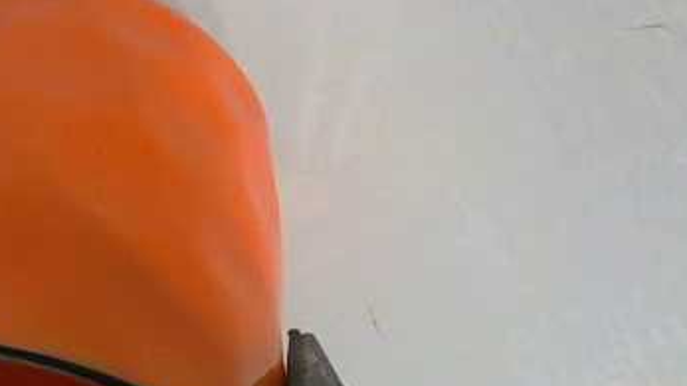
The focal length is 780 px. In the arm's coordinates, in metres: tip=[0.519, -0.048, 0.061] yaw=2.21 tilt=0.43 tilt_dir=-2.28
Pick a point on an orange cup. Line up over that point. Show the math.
Orange cup: at (12, 258)
Going straight down, the gripper lands at: (262, 347)
Gap right in the image: about -0.025 m
Gap up in the image: about 0.041 m
Image right, in the arm's axes = (cos(yaw), sin(yaw)) = (cos(2.21), sin(2.21)) = (-0.597, 0.803)
Image up, in the arm's axes = (-sin(yaw), cos(yaw)) = (-0.803, -0.597)
Move = gap right * image right + gap up * image up = -0.025 * (-0.597, 0.803) + 0.041 * (-0.803, -0.597) = (-0.018, -0.045) m
Goal = tip + move = (0.519, -0.048) + (-0.018, -0.045) = (0.501, -0.093) m
Distance to move = sqrt((-0.018)^2 + (-0.045)^2) = 0.048 m
Lined up to begin with (within 0.02 m)? 0.048 >= 0.02, so no
